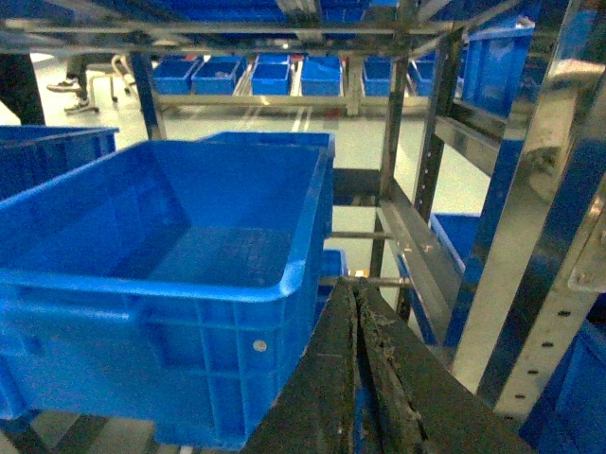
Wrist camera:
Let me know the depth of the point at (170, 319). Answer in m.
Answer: Maybe 0.265 m.
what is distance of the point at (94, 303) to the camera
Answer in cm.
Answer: Approximately 26.1 cm.
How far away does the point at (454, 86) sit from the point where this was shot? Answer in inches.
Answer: 35.3 in or so.
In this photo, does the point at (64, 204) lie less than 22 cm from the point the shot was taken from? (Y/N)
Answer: N
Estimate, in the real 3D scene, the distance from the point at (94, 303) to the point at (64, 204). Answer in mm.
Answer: Somewhere around 262 mm.
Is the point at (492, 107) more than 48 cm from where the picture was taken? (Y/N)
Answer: Y
